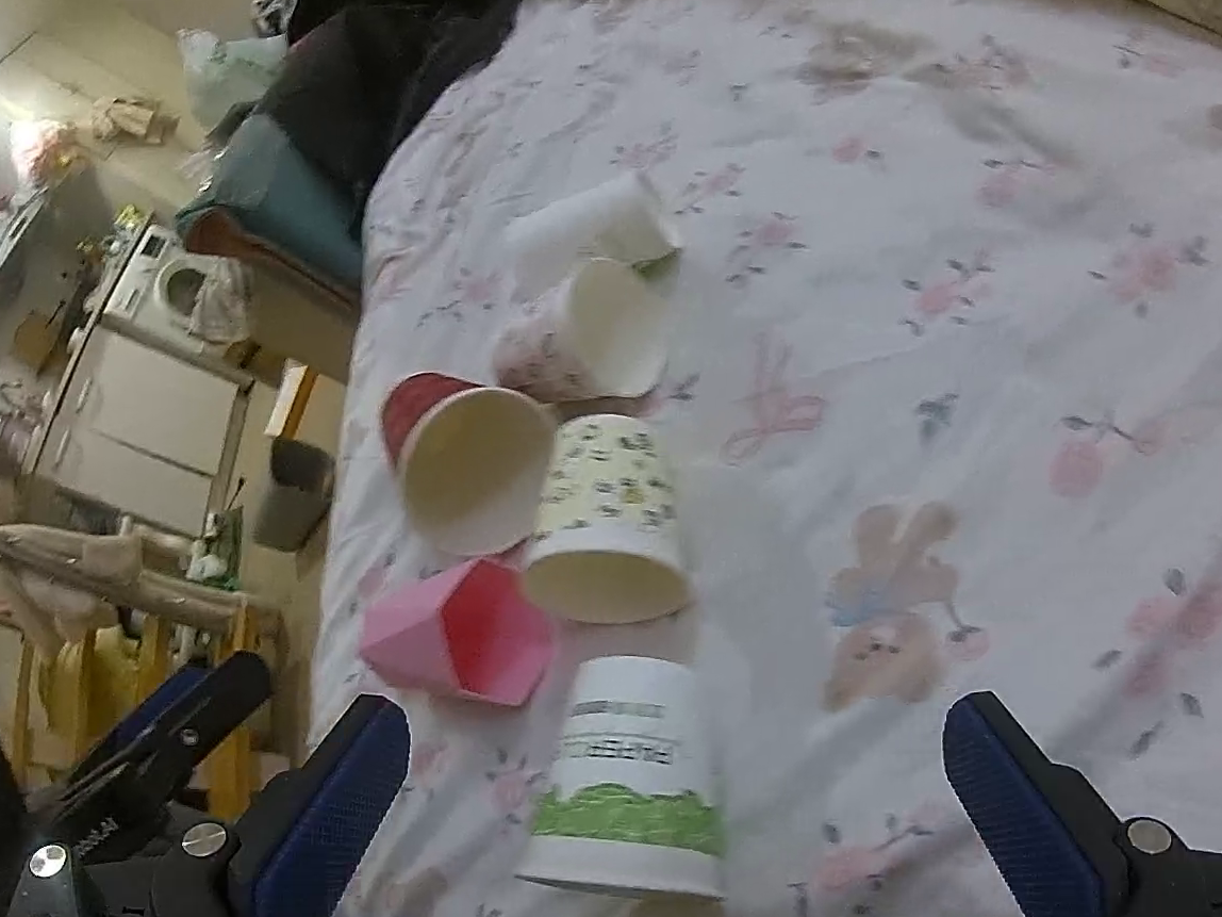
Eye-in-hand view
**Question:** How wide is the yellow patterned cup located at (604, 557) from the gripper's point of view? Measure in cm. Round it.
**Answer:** 6 cm

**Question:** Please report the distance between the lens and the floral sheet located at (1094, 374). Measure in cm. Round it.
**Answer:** 20 cm

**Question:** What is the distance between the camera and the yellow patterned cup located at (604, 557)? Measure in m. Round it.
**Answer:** 0.24 m

